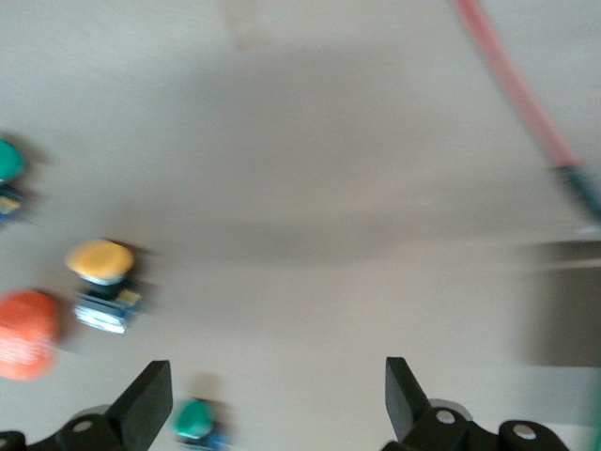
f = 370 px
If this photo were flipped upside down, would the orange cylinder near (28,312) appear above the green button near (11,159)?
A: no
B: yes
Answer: B: yes
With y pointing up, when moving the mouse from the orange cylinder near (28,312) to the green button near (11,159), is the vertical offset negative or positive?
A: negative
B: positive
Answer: B: positive
